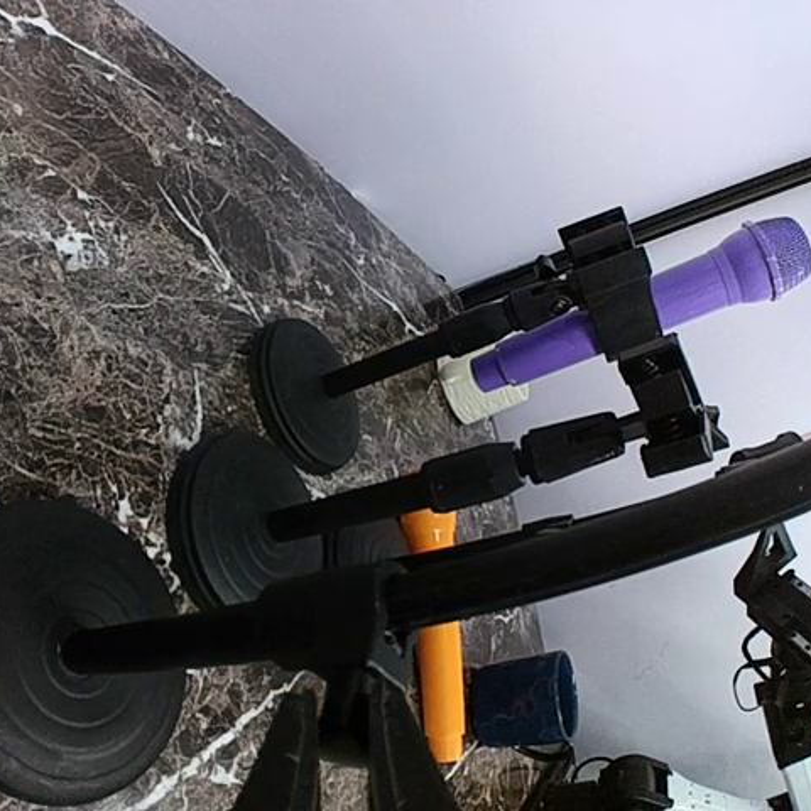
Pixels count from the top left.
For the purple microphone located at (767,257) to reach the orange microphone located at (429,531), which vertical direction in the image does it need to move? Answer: Down.
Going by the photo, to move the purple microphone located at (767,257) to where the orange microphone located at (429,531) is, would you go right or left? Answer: Left.
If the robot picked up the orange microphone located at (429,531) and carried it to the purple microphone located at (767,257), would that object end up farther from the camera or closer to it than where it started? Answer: Closer.
